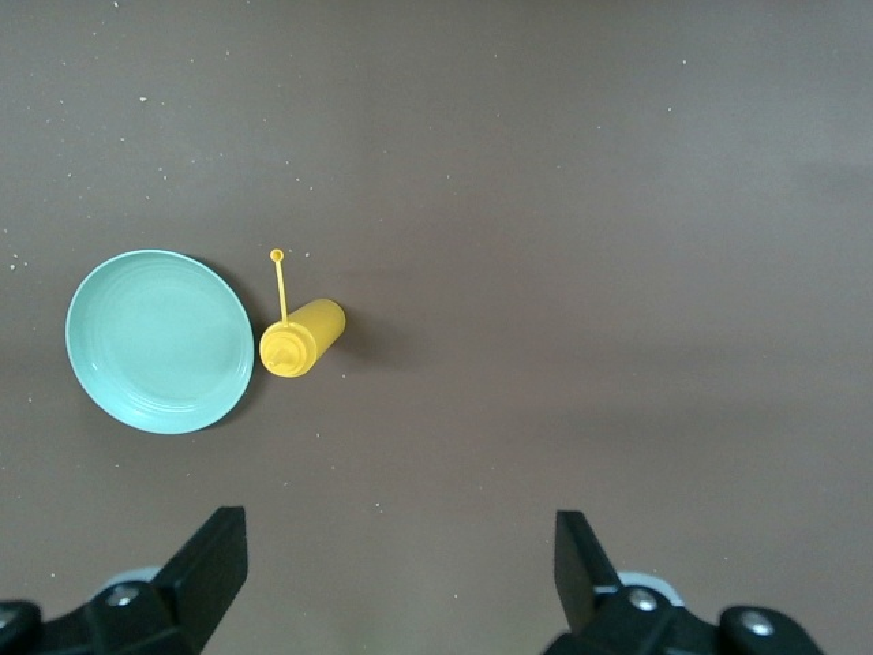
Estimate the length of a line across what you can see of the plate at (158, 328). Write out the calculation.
Physical span: about 19.8 cm
Edges: (159, 250), (159, 433)
Apparent span = 433 - 250 = 183 px
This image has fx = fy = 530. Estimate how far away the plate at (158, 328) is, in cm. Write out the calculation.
Distance from the camera = focal length * physical span / apparent span = 530 * 19.8 / 183 = 57.3 cm
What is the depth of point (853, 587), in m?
0.63
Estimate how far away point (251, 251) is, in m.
0.56
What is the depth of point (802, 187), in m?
0.54
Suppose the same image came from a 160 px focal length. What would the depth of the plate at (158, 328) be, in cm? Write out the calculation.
Distance from the camera = focal length * physical span / apparent span = 160 * 19.8 / 183 = 17.3 cm
